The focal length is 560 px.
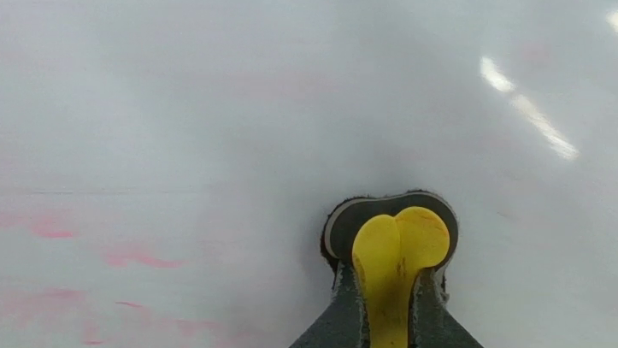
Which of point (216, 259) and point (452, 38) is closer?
point (452, 38)

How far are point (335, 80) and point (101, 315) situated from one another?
0.367ft

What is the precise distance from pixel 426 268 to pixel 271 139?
0.063 meters

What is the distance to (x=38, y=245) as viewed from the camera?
0.627 ft

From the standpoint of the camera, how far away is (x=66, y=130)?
17.9cm

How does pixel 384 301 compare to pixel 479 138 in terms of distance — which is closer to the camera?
pixel 384 301

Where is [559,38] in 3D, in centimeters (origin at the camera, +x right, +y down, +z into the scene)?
(6.6, -3.6, 14.0)

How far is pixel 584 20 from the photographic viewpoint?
0.448ft

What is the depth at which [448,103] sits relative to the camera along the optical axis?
153 mm

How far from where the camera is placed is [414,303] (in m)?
0.112

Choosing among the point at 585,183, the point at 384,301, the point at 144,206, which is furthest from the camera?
the point at 144,206

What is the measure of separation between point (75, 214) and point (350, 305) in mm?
111

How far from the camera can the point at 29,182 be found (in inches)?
7.29

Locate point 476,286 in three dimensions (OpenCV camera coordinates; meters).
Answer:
(0.053, 0.036, 0.170)

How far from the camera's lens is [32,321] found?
0.199 m

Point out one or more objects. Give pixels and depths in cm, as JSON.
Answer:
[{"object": "small yellow eraser", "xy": [394, 266], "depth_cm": 13.2}]

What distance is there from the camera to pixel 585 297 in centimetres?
16.4

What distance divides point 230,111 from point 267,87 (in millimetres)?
13
